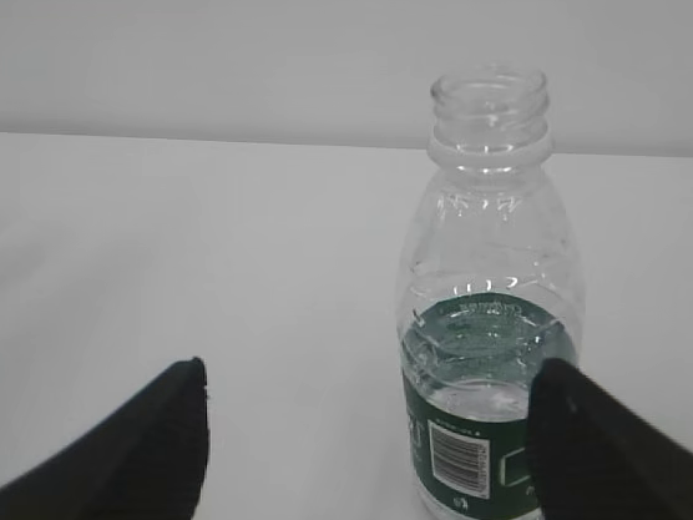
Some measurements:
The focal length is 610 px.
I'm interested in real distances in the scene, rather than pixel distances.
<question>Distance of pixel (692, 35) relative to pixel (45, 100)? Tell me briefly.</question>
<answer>roughly 56.6 cm</answer>
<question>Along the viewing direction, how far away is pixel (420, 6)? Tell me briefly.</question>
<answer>Depth: 45.7 cm.</answer>
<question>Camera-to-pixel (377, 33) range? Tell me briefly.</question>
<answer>47.9 cm.</answer>
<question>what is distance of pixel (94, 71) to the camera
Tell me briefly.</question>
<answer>That's 57.5 cm.</answer>
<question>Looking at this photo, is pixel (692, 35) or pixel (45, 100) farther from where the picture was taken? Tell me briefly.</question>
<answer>Pixel (45, 100) is deeper.</answer>
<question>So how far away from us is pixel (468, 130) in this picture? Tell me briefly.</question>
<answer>It's roughly 15.5 cm from the lens.</answer>
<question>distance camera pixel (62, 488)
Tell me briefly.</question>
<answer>Approximately 7.5 cm.</answer>
